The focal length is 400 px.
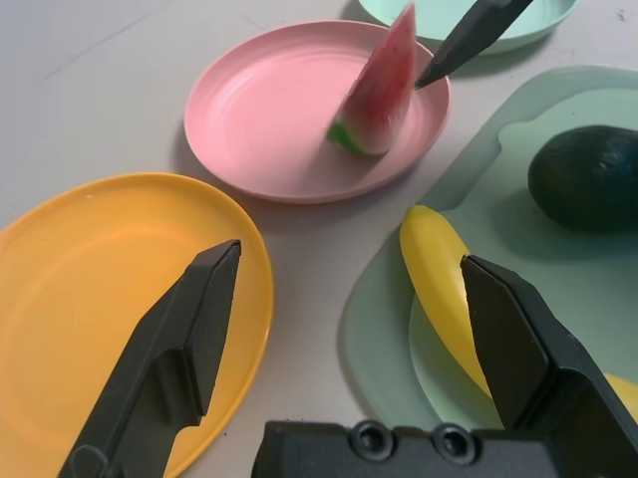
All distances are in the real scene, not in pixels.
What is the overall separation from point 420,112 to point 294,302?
0.17 metres

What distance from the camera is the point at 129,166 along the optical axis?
313 mm

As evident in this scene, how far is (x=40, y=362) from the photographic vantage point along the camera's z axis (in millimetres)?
232

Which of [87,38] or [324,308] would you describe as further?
[87,38]

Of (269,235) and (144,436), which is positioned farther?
(269,235)

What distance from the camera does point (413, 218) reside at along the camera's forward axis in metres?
0.21

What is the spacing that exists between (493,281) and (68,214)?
0.28 m

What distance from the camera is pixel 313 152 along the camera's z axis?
0.29 metres

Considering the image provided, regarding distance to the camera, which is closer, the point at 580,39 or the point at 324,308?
the point at 324,308

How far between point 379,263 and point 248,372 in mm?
98

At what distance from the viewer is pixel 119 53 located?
1.293 ft

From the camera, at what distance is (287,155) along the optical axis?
11.53 inches

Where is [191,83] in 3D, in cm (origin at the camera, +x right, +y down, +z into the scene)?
(-11.4, -14.4, 35.8)

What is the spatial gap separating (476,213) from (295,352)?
0.461 ft

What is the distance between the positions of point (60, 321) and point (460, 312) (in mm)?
235

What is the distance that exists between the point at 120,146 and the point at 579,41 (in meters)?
0.39

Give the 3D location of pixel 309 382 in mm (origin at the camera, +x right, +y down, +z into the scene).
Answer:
(-4, 75, 209)

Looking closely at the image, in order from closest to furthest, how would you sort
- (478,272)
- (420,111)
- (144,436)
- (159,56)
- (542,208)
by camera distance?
(144,436) < (478,272) < (542,208) < (420,111) < (159,56)

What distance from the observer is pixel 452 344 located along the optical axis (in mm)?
180

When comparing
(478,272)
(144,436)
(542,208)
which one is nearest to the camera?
(144,436)

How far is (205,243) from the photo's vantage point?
260 mm

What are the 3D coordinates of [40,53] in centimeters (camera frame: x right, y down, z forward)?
(-28.8, -19.6, 41.0)

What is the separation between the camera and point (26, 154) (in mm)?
334
